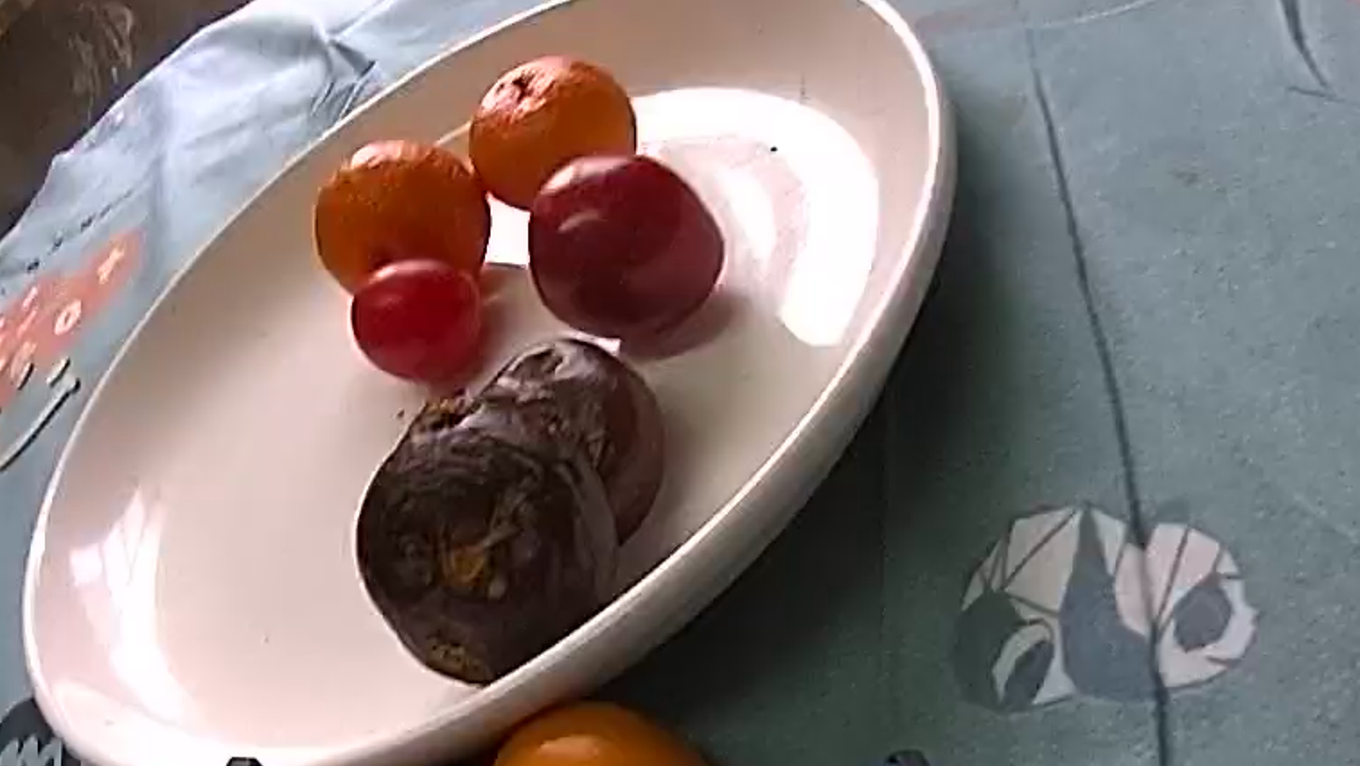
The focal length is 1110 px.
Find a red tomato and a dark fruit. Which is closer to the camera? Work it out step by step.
Red tomato: pixel (622, 241), depth ≈ 21.7 cm
Dark fruit: pixel (484, 525), depth ≈ 17.4 cm
Depths: 17.4 < 21.7
Closer: dark fruit
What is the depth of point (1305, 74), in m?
0.168
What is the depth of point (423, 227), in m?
0.269
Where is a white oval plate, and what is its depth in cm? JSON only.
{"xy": [194, 606], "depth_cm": 27.0}
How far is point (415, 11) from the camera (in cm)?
44.9
